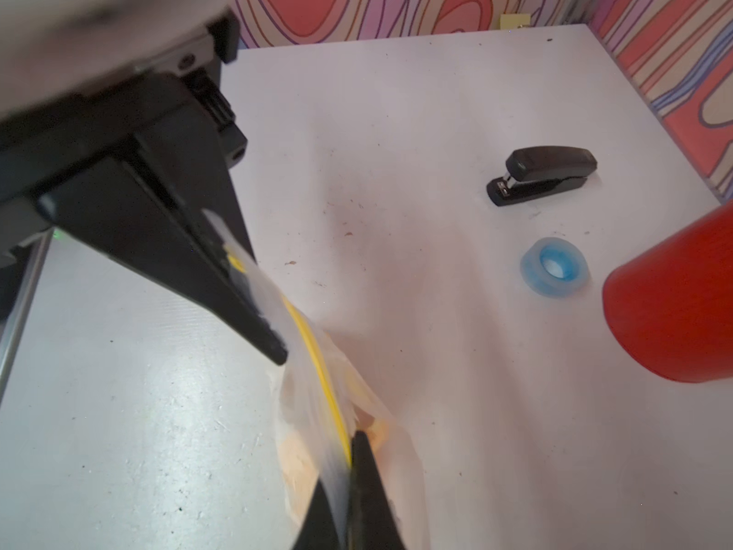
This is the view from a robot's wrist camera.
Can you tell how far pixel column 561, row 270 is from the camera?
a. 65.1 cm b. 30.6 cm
b
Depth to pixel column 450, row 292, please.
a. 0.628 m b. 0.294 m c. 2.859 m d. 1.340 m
b
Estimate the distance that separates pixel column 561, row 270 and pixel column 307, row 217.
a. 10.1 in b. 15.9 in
a
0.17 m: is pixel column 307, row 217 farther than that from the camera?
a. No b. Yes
b
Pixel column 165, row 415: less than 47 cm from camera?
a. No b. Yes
b
